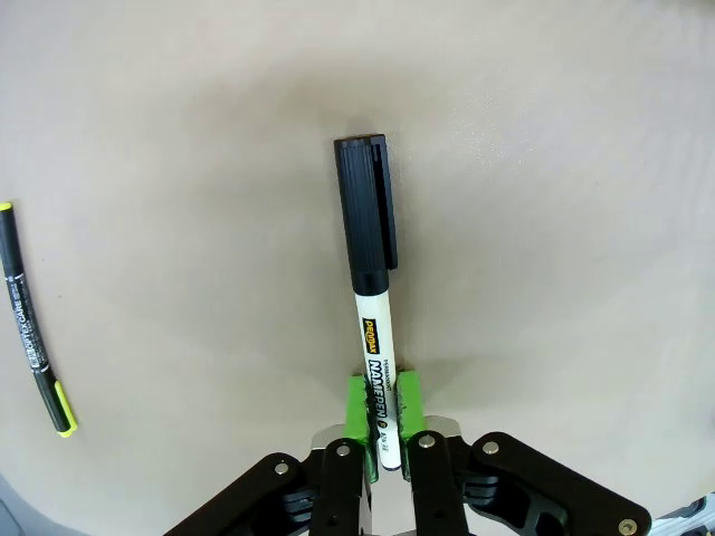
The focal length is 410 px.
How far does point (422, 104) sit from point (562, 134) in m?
0.05

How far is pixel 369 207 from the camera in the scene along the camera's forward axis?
0.12m

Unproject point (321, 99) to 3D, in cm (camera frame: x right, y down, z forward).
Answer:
(-1.1, -5.5, 12.0)

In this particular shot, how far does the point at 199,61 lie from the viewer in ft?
0.38

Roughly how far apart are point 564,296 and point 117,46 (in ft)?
0.63

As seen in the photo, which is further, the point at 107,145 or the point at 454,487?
the point at 107,145

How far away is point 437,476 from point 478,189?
0.292 ft

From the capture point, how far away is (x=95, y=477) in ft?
0.67

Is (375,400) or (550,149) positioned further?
(375,400)

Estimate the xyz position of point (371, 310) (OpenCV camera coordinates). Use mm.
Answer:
(5, 13, 134)

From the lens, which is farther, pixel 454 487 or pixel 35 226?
pixel 35 226

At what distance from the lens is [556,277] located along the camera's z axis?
0.451 feet

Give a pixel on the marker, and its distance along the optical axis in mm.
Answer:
(371, 290), 131 mm

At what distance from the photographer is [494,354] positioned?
5.93 inches

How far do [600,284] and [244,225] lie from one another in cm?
13.5

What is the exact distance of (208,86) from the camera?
119mm

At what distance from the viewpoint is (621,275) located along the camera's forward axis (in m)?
0.14

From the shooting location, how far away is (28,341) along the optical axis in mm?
154
